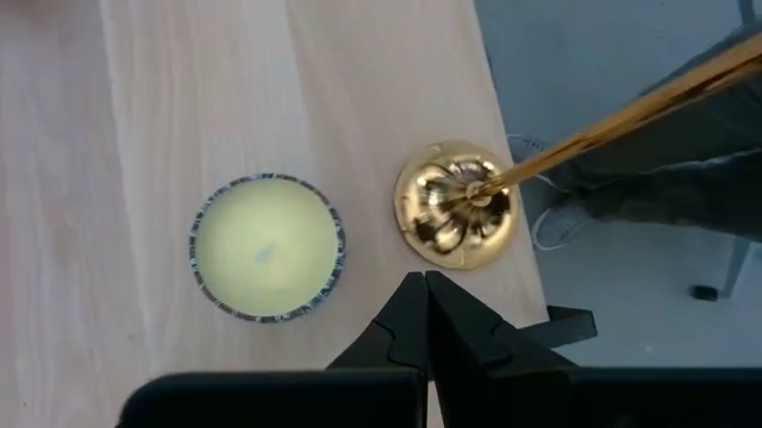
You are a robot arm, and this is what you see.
how wide would u say the small candle bowl is
[centimeters]
Measured across, the small candle bowl comes to 6.0 cm.
